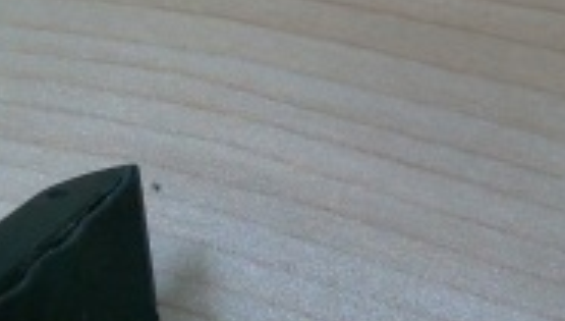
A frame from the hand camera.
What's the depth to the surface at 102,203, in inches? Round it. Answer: I'd say 3 in.
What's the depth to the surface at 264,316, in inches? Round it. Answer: I'd say 4 in.
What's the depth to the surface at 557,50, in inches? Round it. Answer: I'd say 4 in.
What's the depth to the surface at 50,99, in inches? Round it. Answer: I'd say 5 in.
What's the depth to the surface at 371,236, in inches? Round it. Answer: I'd say 4 in.
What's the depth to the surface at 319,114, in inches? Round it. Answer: I'd say 4 in.
